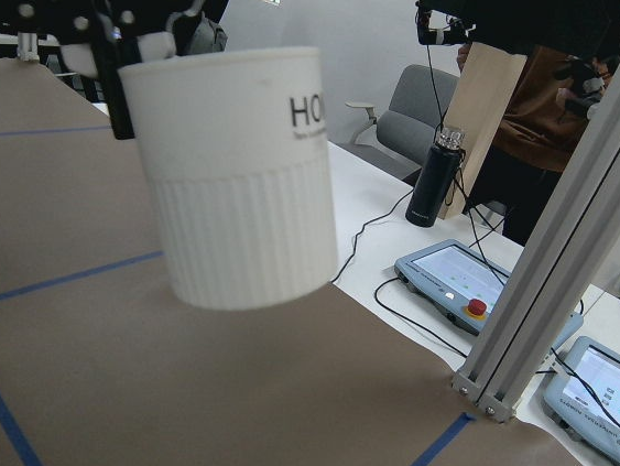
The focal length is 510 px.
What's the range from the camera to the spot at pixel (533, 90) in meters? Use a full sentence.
The spot at pixel (533, 90) is at a depth of 1.496 m.
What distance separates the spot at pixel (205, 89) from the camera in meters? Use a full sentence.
From where the picture was taken, the spot at pixel (205, 89) is about 0.209 m away.
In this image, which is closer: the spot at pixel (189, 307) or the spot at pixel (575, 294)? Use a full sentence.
Of the spot at pixel (575, 294) and the spot at pixel (189, 307), the one nearer the lens is the spot at pixel (575, 294).
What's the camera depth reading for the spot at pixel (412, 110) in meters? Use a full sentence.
The spot at pixel (412, 110) is at a depth of 2.507 m.
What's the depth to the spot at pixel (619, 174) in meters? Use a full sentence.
The z-distance from the camera to the spot at pixel (619, 174) is 0.407 m.
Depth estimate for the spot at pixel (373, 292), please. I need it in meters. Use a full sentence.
The camera is separated from the spot at pixel (373, 292) by 0.889 m.
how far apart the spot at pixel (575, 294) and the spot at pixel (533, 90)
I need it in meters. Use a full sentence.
The segment joining the spot at pixel (575, 294) and the spot at pixel (533, 90) has a length of 1.222 m.
